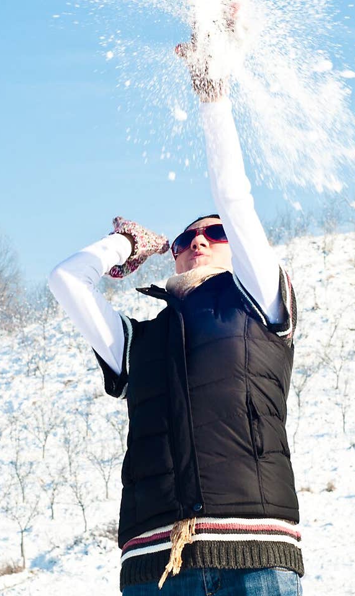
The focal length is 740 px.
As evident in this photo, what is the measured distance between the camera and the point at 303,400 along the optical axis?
30.9 meters

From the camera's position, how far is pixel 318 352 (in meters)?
35.4

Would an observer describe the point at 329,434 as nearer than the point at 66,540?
No

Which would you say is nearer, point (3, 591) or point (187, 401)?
point (187, 401)

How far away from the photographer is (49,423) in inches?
1268

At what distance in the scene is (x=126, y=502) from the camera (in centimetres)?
217

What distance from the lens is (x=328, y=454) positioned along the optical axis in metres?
25.1

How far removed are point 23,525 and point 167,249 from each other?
22.9 metres

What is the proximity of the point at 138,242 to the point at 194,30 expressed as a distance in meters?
0.76

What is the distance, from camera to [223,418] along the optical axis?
2.10 m

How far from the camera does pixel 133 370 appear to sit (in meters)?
2.30

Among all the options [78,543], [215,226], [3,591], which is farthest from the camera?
[78,543]

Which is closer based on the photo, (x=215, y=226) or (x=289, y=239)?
(x=215, y=226)

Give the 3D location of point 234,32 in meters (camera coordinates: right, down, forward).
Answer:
(0.17, -0.80, 2.30)

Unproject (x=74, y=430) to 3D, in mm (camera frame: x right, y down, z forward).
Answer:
(-4437, 5732, 31664)

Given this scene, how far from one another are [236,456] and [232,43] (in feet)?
4.08

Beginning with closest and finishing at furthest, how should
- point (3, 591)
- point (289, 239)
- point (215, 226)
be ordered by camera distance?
point (215, 226) < point (3, 591) < point (289, 239)

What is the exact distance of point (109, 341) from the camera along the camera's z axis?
238cm

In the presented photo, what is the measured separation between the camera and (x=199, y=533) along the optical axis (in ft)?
6.56

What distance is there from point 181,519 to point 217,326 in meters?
0.57

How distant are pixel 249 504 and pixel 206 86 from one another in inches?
48.5

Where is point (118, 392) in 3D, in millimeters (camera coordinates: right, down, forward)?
(-199, 319, 2478)

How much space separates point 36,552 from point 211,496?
21.3 m
